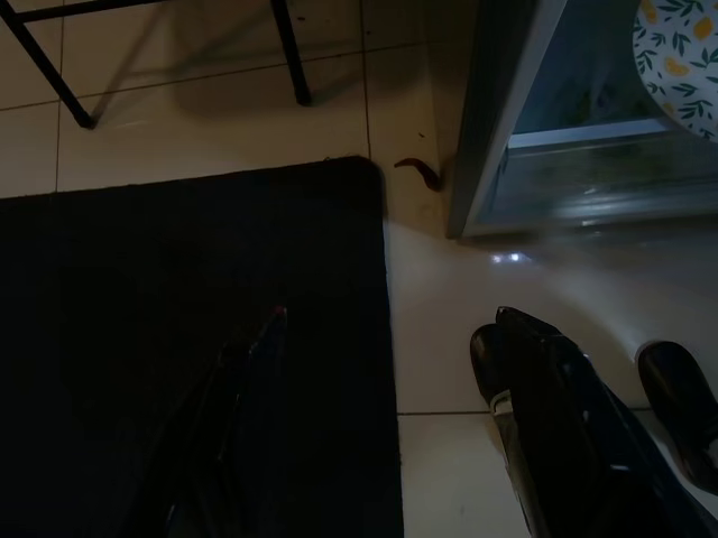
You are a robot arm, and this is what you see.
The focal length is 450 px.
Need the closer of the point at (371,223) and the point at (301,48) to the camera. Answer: The point at (371,223)
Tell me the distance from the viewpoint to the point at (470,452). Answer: 58.6 cm
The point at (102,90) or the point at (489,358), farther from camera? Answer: The point at (102,90)
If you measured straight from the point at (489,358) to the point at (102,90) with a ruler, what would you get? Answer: 79.9 cm
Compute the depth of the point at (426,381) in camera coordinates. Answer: 61.0 cm
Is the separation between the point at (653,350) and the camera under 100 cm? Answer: Yes
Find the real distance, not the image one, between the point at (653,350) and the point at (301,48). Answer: 71.1 cm
